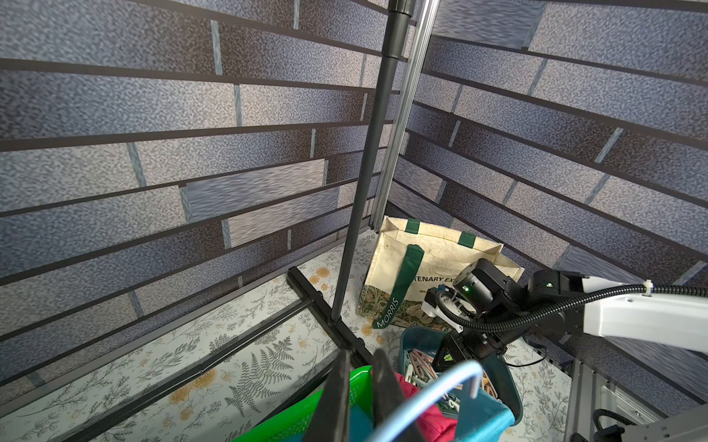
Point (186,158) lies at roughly 0.450 m from the camera.
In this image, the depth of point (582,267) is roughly 0.617 m.
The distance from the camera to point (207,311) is 0.593 m.
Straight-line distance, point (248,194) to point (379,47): 0.494 m.
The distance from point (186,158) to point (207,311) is 0.343 m.
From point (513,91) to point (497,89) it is 0.036 m.
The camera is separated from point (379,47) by 0.663 m.
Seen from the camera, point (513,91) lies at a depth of 0.617 m.
